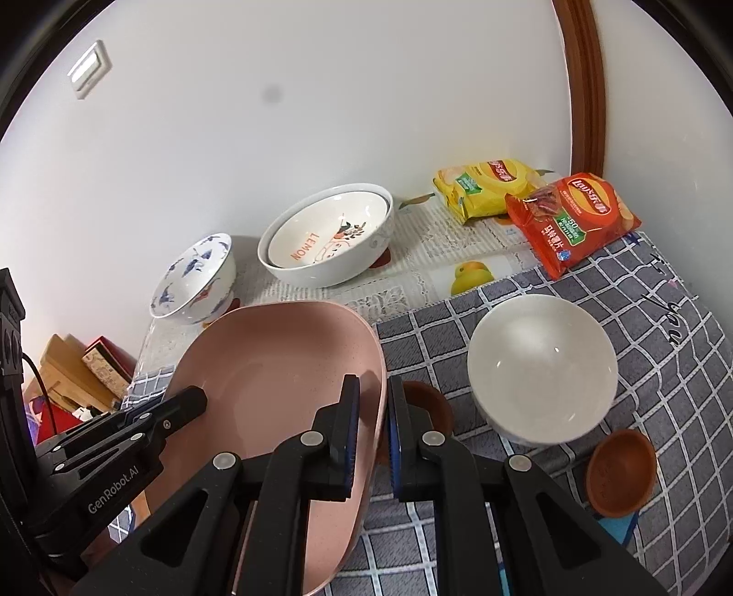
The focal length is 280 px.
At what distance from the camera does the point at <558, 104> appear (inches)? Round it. ~13 inches
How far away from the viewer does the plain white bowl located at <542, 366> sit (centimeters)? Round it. ~21 centimeters
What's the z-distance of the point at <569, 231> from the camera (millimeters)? ~254 millimeters
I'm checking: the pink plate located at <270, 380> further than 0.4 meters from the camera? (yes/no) No
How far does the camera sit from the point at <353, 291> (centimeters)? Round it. ~34 centimeters
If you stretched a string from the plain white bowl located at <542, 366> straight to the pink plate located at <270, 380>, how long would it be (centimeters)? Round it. ~21 centimeters
